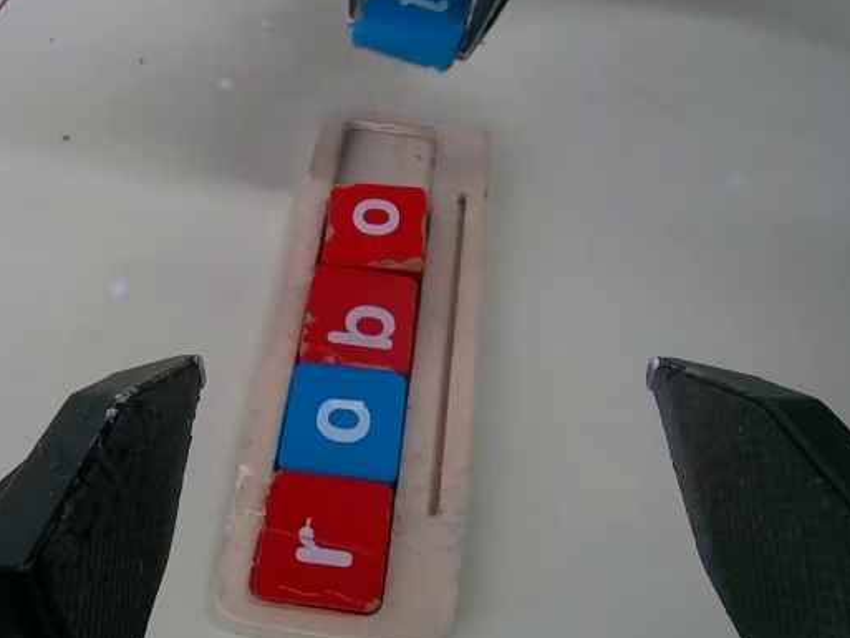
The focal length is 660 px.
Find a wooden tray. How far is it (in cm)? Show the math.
Pixel: (459, 478)
Opposite edges: (257, 368), (473, 390)
Span in pixels = √((473 - 257)² + (390 - 368)²) = 217 px
Actual span ≈ 6.1 cm
Distance from the camera = focal length × actual span / span in pixels = 660 × 6.1 / 217 = 18.6 cm
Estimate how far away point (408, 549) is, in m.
0.160
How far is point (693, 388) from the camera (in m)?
0.089
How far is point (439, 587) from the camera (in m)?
0.157
